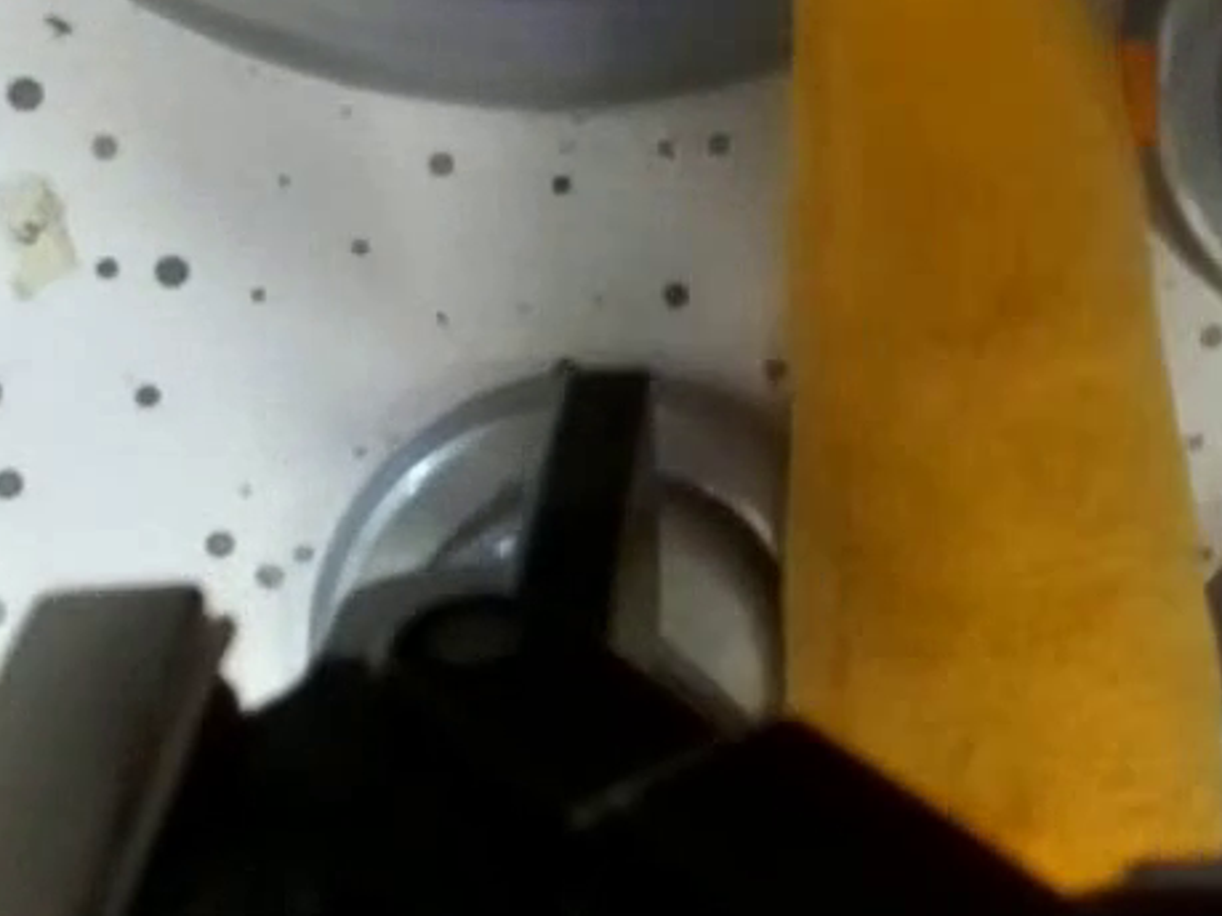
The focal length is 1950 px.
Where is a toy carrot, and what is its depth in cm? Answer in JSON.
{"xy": [983, 320], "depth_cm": 15.2}
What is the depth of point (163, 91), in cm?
17.5
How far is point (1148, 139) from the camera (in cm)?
19.1
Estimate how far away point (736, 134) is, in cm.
18.6
